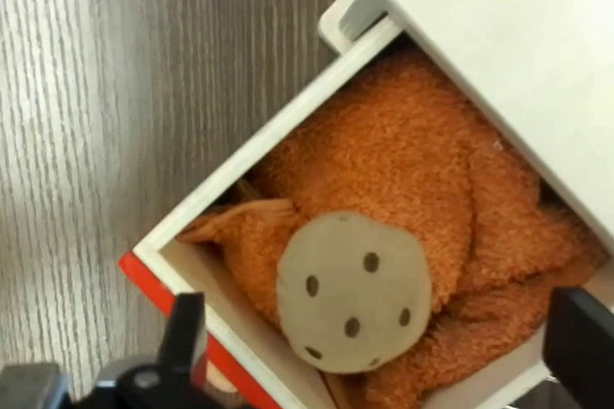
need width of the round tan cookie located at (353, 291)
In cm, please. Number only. 5.1
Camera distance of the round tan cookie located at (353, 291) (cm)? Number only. 20.0
